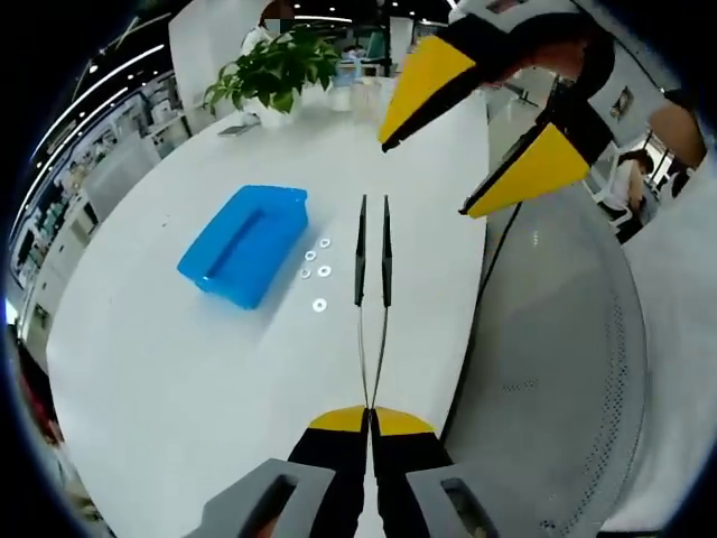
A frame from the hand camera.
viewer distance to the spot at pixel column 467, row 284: 0.282 m
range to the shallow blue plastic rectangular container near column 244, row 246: 0.306 m
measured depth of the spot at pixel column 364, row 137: 0.490 m
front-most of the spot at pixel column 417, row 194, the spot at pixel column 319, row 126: the spot at pixel column 417, row 194
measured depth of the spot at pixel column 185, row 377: 0.209 m
